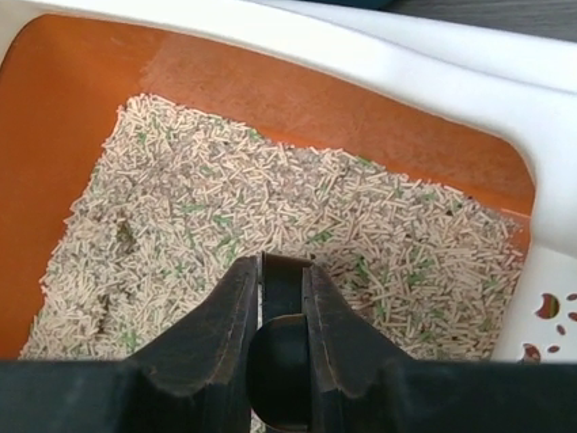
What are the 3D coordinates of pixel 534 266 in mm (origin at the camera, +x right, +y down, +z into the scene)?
(76, 15, 163)

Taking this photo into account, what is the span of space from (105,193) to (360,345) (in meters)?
0.321

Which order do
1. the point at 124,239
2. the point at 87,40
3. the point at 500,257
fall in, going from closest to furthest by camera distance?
1. the point at 500,257
2. the point at 87,40
3. the point at 124,239

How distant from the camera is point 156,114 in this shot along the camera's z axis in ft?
1.229

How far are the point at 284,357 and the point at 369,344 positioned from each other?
0.022 meters

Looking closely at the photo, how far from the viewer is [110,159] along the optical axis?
0.378 metres

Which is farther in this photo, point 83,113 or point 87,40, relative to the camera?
point 83,113

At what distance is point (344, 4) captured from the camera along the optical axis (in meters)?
0.281

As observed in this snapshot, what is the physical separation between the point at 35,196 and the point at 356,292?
0.224 meters

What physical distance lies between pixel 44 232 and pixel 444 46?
301 mm

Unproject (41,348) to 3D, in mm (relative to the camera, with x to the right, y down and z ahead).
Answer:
(-173, 92, 370)

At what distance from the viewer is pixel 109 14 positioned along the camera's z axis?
7.39 inches

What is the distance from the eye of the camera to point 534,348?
15.8 cm

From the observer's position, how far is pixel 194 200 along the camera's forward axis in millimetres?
344

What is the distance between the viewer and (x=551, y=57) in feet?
0.530

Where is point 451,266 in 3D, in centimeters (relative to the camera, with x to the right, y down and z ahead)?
(8.2, 2.5, 26.7)

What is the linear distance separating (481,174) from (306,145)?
0.111 m

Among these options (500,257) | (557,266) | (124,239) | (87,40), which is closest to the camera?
(557,266)

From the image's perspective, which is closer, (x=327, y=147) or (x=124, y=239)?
(x=327, y=147)

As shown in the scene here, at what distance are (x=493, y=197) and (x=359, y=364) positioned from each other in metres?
0.208

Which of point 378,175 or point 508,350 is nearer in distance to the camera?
point 508,350

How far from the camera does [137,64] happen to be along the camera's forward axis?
12.86 inches

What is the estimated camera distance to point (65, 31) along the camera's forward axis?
0.314m
